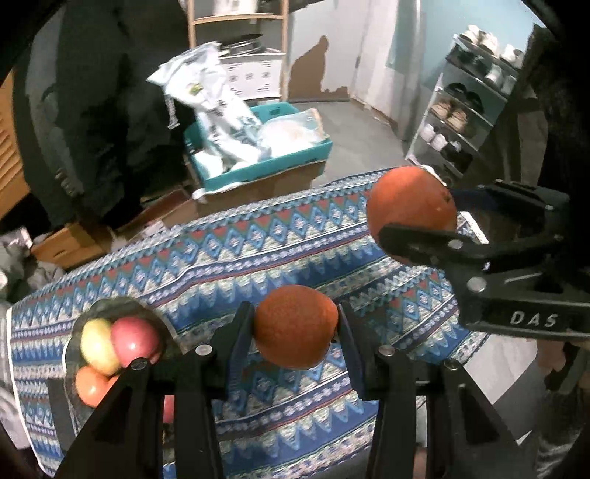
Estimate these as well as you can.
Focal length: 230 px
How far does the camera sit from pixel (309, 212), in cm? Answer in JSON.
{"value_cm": 37.8}
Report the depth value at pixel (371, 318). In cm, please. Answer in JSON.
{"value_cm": 31.0}
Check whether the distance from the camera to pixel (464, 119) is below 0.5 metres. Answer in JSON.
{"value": false}
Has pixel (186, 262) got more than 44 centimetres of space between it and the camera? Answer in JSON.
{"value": false}
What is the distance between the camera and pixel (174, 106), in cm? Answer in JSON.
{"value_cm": 37.1}
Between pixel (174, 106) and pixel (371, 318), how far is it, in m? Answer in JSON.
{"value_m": 0.561}
